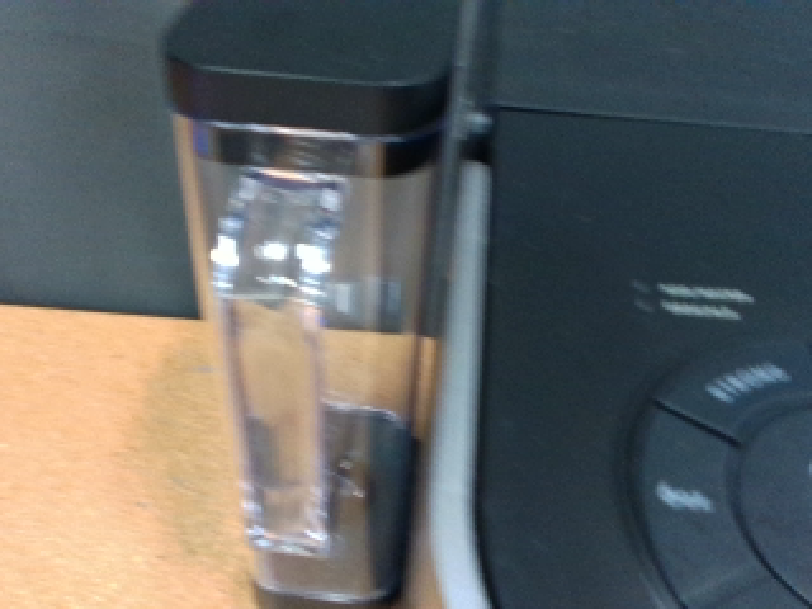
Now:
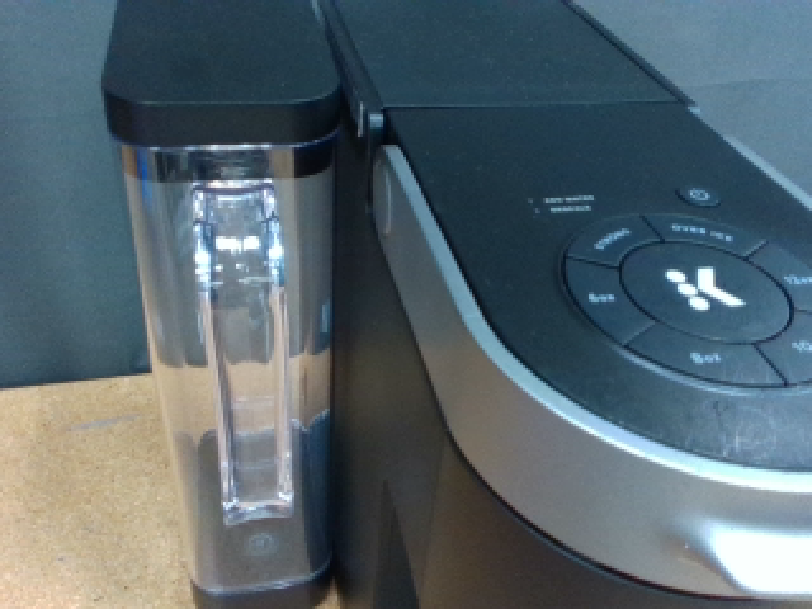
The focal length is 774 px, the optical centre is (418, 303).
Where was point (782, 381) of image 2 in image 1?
out of view
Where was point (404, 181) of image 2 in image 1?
[468, 221]
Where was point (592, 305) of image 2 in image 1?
[660, 510]
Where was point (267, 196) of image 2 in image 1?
[327, 197]
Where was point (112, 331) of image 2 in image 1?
hidden
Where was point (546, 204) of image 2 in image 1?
[664, 296]
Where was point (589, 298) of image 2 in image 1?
[662, 493]
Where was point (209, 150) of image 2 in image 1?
[270, 128]
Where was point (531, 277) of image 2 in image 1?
[583, 429]
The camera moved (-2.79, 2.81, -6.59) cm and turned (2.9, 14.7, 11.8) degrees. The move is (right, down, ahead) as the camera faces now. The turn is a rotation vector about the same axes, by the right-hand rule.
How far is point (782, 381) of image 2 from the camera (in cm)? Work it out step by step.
Match in image 1: out of view, so can't triangulate
Depth: about 16.0 cm
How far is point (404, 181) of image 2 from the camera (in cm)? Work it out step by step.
Match in image 1: (468, 221)
Lens distortion: small
Corrected for the turn = (468, 221) rotated by (-2.9, -14.7, -11.8) degrees = (255, 271)
Parallax in x = 255 - 404 = -149 px
Pixels from centre = 255 - 418 = -163 px
Depth = (focal length * move right - pixels from centre * move ahead) / parallax = (774 * (-2.79) - (-163) * (-6.59)) / (-149) = (-2159.46 - 1074.17) / (-149) = -3233.63 / (-149) = 21.7 cm
